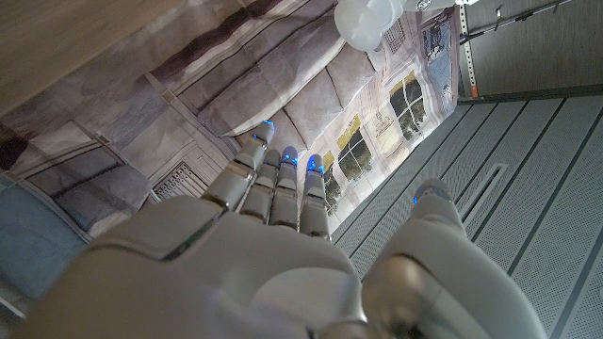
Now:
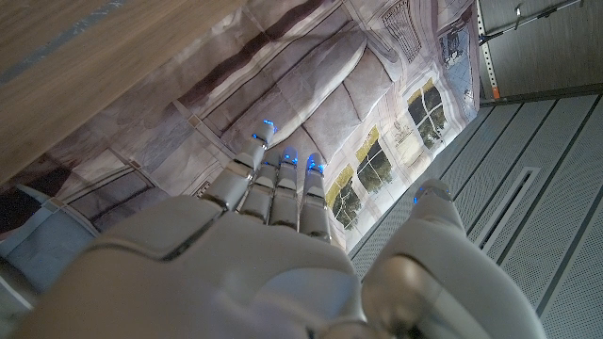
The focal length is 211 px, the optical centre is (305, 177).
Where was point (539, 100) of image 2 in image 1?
[512, 100]
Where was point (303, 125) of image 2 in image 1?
[284, 108]
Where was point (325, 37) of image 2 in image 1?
[309, 19]
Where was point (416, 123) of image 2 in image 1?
[397, 115]
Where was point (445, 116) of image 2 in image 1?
[424, 109]
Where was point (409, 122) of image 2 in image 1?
[390, 113]
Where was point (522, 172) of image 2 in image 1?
[492, 168]
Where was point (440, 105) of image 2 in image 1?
[420, 98]
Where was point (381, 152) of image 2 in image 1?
[362, 141]
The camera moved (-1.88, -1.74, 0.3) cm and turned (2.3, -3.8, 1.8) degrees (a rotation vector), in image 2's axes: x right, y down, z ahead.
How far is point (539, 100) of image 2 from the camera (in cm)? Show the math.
Same point in image 1: (512, 100)
Lens distortion: small, but non-square pixels can throw off triangulation
Depth ≈ 170.7 cm
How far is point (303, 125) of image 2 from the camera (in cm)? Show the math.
Same point in image 1: (284, 108)
Lens distortion: small
With the camera's turn undone = (284, 108) rotated by (-2.3, 3.8, -1.8) degrees = (296, 118)
Shift in x = 296 - 303 = -7 px, too small to triangulate
Depth ≈ 59.6 cm
